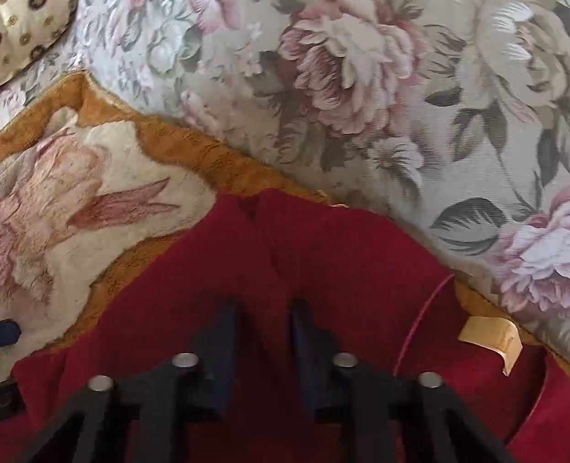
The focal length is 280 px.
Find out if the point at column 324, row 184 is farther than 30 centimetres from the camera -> no
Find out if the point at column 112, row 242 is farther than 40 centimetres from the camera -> no
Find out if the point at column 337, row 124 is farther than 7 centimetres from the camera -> yes
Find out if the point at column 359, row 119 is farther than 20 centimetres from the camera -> no
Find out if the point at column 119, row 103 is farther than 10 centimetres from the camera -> yes
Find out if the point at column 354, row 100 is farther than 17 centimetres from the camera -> no
